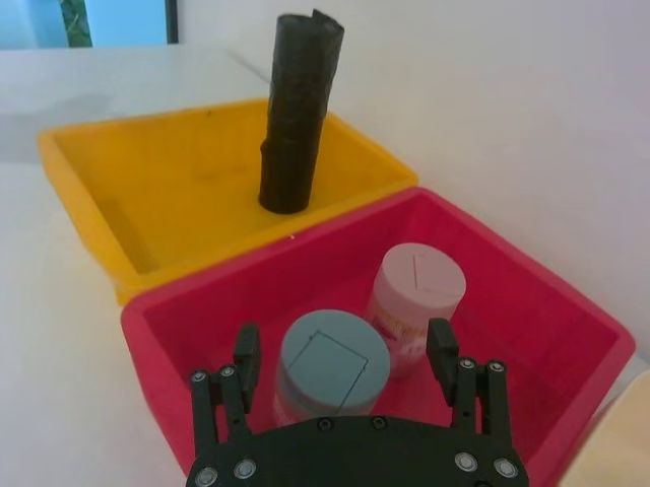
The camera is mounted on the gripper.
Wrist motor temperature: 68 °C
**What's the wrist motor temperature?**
The wrist motor temperature is 68 °C.

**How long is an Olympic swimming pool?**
50 metres

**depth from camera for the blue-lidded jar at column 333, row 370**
6.8 inches

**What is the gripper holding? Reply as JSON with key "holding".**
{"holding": null}

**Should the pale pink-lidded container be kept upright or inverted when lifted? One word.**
Upright

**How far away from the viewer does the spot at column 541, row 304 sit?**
10.7 inches

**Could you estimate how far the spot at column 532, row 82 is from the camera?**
13.1 inches

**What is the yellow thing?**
A shallow plastic bin

